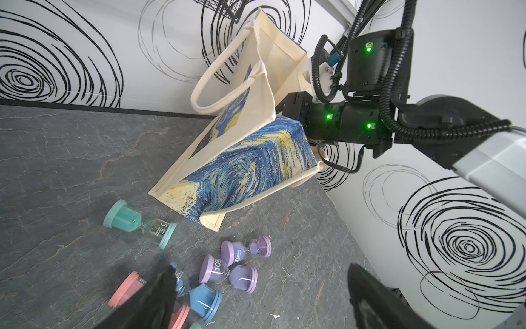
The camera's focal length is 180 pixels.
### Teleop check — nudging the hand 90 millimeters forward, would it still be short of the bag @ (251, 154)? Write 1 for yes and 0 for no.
1

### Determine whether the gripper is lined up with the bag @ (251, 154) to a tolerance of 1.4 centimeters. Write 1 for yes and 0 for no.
0

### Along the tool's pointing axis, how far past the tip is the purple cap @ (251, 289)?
14.5 centimeters

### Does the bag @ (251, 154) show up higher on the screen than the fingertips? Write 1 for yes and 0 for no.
1

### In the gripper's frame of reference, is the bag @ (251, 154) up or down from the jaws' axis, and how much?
down: 3.1 centimeters

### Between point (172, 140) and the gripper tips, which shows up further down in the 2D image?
the gripper tips

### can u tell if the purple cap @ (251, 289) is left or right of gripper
left

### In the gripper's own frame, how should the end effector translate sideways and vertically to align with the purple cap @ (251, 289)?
left: 1.9 centimeters / down: 25.6 centimeters

